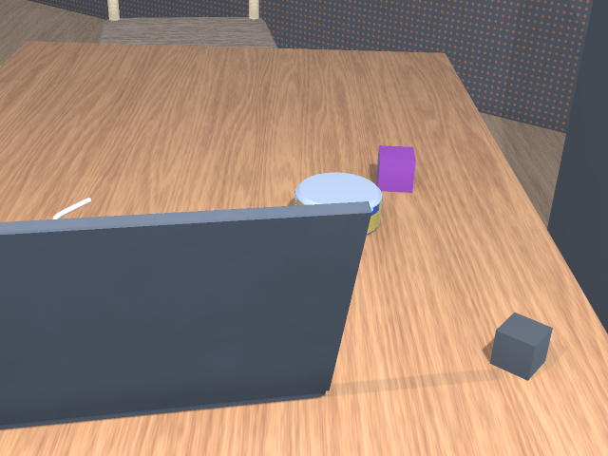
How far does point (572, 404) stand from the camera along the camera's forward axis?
22.07 inches

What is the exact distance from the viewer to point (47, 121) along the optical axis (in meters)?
1.003

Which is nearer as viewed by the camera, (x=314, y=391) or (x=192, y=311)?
(x=192, y=311)

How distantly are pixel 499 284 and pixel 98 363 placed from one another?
36.7cm

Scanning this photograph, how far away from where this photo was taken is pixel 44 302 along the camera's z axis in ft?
1.399

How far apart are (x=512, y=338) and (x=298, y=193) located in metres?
0.271

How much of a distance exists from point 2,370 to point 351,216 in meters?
0.228

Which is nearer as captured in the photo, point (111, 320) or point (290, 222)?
point (290, 222)

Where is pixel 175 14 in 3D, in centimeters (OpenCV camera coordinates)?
(-59.4, -98.3, 367.1)

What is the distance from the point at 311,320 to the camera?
0.482m

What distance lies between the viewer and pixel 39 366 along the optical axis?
1.548 feet

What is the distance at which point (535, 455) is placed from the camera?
0.515 metres

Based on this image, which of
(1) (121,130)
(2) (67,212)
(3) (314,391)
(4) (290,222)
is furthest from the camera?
(1) (121,130)

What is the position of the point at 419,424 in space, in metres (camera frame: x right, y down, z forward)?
(0.078, 0.132, 0.538)

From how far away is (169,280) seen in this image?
1.410ft

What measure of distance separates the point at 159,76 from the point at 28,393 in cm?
75.5

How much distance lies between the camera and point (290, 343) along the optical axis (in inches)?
19.61
